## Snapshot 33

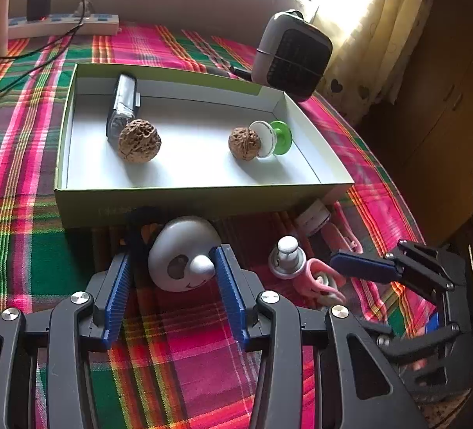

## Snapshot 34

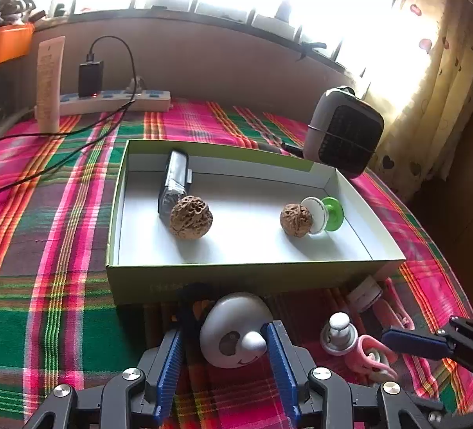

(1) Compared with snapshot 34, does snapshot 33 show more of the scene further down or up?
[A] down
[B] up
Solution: [A]
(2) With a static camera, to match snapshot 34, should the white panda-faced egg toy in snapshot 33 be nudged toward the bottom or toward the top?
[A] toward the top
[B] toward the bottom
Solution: [B]
